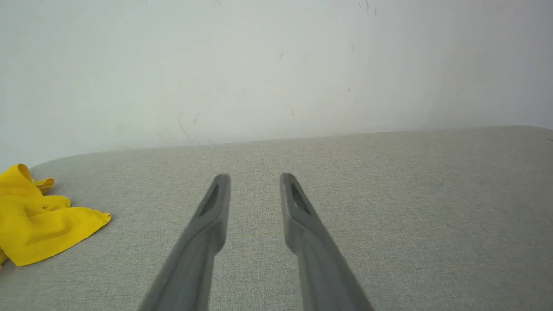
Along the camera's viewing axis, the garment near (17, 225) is 8.9 inches out.
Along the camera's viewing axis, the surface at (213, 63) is 19.1 inches out.
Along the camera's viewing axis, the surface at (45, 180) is 12.8 inches out.
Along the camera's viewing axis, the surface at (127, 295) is 8.2 inches out.
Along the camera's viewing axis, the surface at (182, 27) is 17.4 inches out.
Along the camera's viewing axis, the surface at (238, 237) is 10.1 inches out.
